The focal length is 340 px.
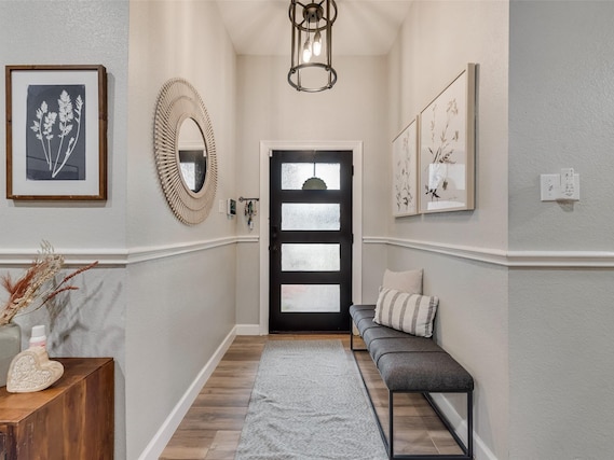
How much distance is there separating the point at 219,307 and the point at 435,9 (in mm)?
2789

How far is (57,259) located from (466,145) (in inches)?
75.6

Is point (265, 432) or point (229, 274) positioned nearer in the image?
point (265, 432)

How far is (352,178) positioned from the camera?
362cm

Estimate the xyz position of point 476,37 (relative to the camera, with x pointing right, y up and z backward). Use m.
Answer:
(0.85, 0.97, -1.69)

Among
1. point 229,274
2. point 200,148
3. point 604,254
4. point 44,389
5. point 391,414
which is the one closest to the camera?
point 44,389

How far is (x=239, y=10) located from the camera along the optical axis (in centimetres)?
292

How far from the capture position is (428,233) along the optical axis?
7.69 feet

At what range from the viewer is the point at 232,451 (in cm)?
175

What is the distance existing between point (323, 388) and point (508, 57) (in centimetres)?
224

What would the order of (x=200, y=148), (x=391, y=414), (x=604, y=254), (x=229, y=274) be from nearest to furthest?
(x=604, y=254)
(x=391, y=414)
(x=200, y=148)
(x=229, y=274)

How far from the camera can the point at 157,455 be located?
1.70m

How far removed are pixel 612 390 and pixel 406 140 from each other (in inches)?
80.6

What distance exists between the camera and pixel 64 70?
1.42 meters

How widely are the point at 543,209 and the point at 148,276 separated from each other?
1797 mm

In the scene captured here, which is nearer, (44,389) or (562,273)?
(44,389)

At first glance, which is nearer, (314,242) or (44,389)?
(44,389)

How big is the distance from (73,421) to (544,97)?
222 cm

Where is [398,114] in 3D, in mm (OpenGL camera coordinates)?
(856, 1076, -3149)

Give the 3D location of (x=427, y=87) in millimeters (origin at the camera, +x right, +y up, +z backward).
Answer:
(856, 1007, -2387)

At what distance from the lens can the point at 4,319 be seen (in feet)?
4.09

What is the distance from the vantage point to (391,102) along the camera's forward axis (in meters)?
3.43

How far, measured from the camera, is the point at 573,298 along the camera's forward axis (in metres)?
1.43
